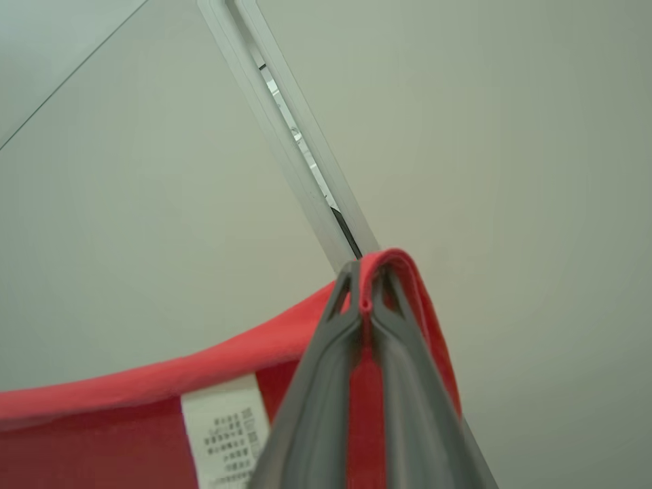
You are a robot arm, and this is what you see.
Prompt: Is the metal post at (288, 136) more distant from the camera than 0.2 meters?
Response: Yes

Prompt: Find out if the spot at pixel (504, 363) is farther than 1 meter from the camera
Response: No

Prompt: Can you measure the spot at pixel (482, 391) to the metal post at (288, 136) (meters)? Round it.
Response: 0.49

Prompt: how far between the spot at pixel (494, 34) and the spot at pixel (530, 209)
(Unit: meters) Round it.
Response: 0.24

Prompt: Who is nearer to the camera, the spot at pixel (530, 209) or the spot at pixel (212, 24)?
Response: spot at pixel (530, 209)

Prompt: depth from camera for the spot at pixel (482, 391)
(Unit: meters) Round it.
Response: 0.48

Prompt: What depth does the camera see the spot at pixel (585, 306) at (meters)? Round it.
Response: 0.42

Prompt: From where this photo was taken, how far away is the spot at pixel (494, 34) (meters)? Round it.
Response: 0.42

